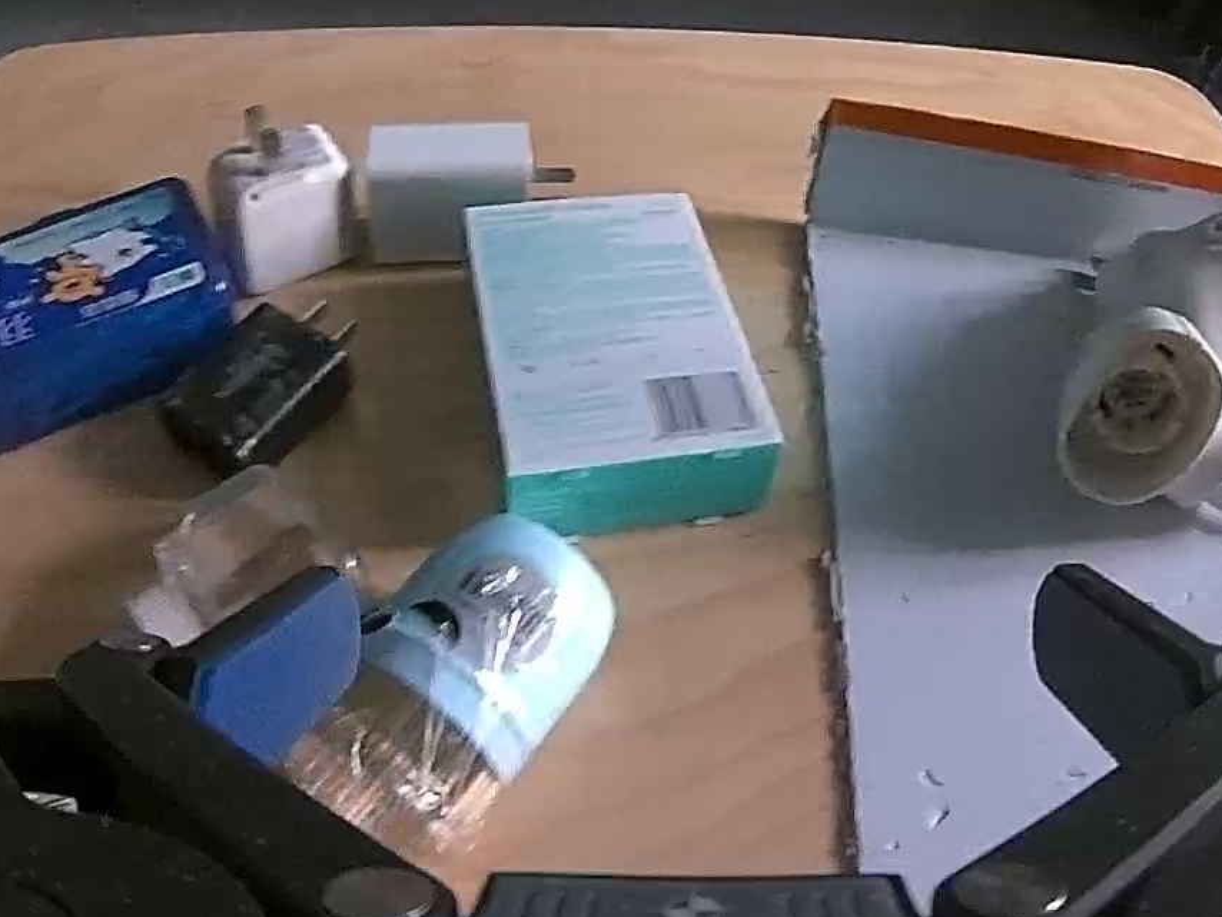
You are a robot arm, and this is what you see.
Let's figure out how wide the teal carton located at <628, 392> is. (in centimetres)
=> 7
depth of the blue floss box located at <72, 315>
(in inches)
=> 10
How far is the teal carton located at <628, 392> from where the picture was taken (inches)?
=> 10
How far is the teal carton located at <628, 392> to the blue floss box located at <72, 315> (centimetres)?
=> 15
